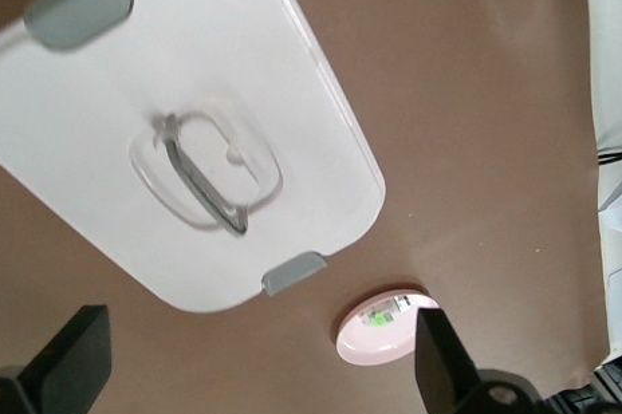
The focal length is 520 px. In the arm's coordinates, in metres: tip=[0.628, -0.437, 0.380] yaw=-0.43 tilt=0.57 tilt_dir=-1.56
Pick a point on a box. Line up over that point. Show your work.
Box: at (78, 121)
Where the gripper would land: (186, 48)
Offset right in the image ≈ -0.080 m
Offset up in the image ≈ -0.044 m
Image right, in the arm's axes = (cos(yaw), sin(yaw)) = (cos(-0.43), sin(-0.43)) = (0.909, -0.417)
Image up, in the arm's axes = (-sin(yaw), cos(yaw)) = (0.417, 0.909)
Move = offset right × image right + offset up × image up = -0.080 × (0.909, -0.417) + (-0.044) × (0.417, 0.909) = (-0.091, -0.007) m
Target = tip + move = (0.628, -0.437) + (-0.091, -0.007) = (0.537, -0.444) m
Length of the move = √((-0.091)² + (-0.007)²) = 0.091 m
Lined up to begin with (within 0.02 m)? 0.091 ≥ 0.02, so no
